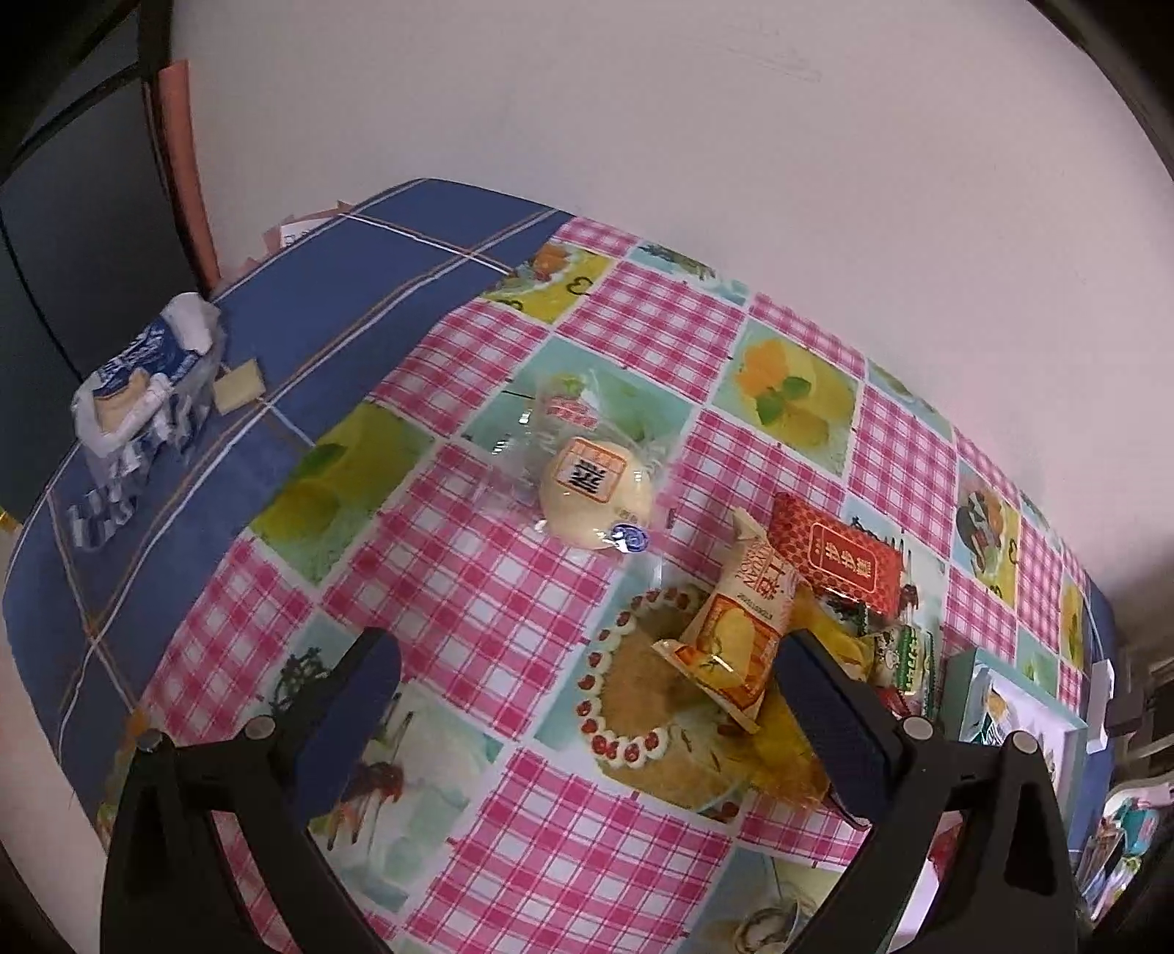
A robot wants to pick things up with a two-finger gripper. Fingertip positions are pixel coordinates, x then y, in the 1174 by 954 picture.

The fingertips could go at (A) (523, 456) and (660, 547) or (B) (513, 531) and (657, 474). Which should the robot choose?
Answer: B

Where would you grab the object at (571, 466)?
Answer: [[506, 514], [620, 435]]

